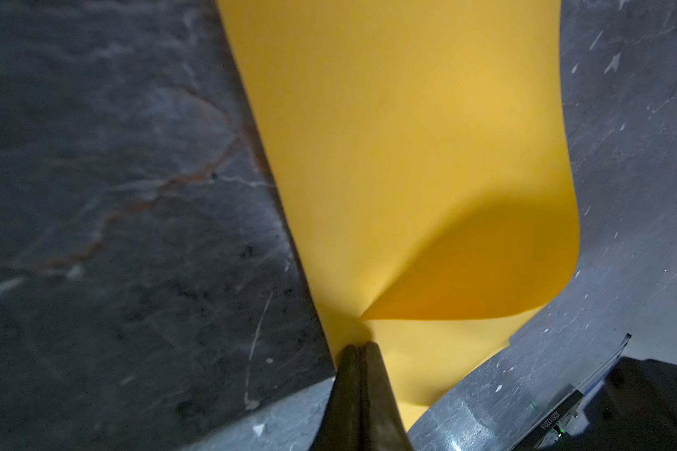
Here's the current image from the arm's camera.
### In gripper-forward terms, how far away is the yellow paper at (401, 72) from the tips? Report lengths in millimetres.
9 mm

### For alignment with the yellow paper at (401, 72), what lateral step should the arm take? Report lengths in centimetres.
Right: 1.0 cm

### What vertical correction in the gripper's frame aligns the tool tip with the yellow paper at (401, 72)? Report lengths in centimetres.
Up: 8.5 cm

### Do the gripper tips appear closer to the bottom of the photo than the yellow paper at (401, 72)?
Yes

